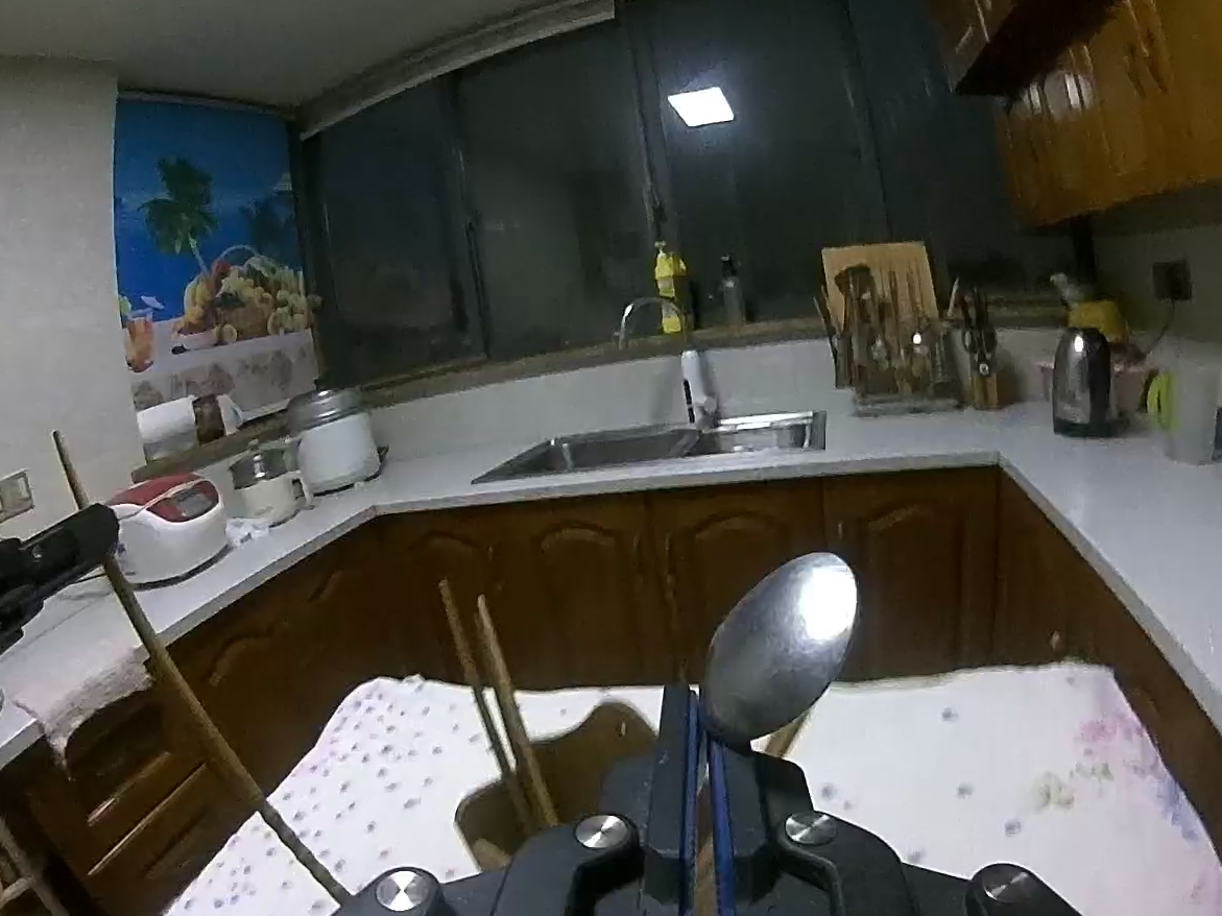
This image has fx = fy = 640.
Scanning the image column by column from right to left, which do you reach first, the metal spoon at pixel (781, 647) or the kettle at pixel (1082, 378)?
=> the kettle
Comparing closeness to the camera, which of these claims is accurate: the metal spoon at pixel (781, 647) is nearer or the kettle at pixel (1082, 378) is nearer?
=> the metal spoon is nearer
A rope from the camera is just long enough to reach the metal spoon at pixel (781, 647). Would it reach the wooden chopstick at pixel (502, 698) too?
=> no
At a constant speed, which of the wooden chopstick at pixel (502, 698) or the kettle at pixel (1082, 378) would the camera reach later if heading straight for it?
=> the kettle
Which way, left or right in the camera's view, would the wooden chopstick at pixel (502, 698) move if kicked on the side turned away from the kettle at pixel (1082, 378)?
=> right
In a y-up frame laid over the photo, is the y component of the offset vector from the metal spoon at pixel (781, 647) toward the kettle at pixel (1082, 378) negative or positive?
=> positive
